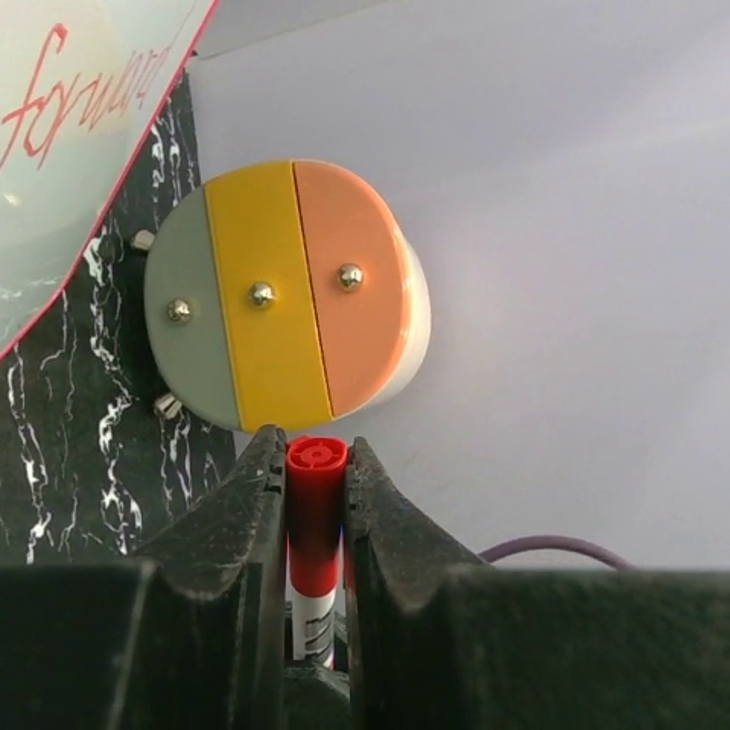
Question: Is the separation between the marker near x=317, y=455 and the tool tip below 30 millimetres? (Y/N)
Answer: Y.

